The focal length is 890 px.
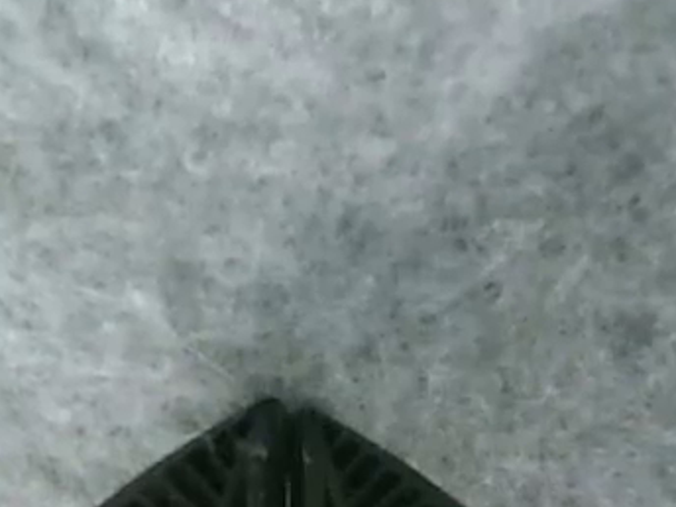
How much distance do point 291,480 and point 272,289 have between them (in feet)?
0.082

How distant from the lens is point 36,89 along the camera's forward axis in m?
0.107

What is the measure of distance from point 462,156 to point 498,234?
0.011 m

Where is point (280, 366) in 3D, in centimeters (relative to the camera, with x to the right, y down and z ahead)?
(-0.8, 1.5, 11.6)

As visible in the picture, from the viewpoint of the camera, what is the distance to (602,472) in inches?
4.78

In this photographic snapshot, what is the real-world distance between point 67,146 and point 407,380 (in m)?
0.052

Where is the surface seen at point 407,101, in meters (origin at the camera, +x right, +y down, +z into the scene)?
(0.008, -0.018, 0.108)

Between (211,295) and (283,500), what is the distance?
0.028 m

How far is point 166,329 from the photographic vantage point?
114 millimetres

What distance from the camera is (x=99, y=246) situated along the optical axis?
11.1cm

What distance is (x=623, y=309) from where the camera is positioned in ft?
0.377

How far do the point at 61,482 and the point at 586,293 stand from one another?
73mm

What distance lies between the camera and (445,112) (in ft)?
0.356

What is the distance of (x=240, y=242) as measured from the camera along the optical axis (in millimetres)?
112

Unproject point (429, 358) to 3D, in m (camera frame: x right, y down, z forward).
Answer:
(0.012, 0.014, 0.116)

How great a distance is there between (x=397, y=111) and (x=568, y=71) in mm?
21

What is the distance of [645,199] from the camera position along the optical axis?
11.1cm

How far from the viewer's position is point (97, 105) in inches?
4.24
